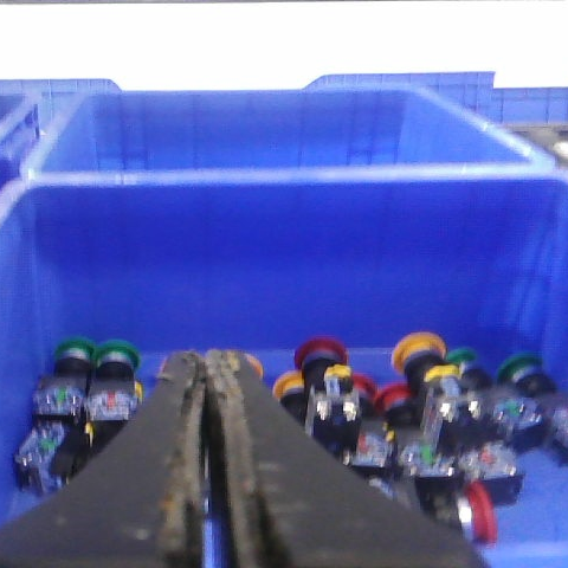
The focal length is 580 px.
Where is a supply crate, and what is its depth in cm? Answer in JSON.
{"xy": [127, 136], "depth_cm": 71.2}
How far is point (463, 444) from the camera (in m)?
0.376
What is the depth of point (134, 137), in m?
0.713
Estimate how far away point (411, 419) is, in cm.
40.1
